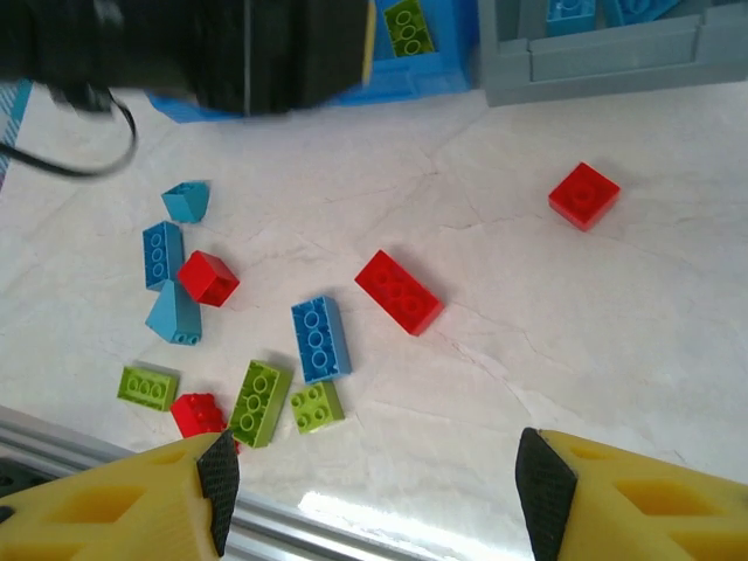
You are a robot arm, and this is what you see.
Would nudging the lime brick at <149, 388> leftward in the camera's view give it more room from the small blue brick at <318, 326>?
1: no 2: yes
2
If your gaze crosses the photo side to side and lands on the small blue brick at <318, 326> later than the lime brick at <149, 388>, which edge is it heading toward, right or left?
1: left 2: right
2
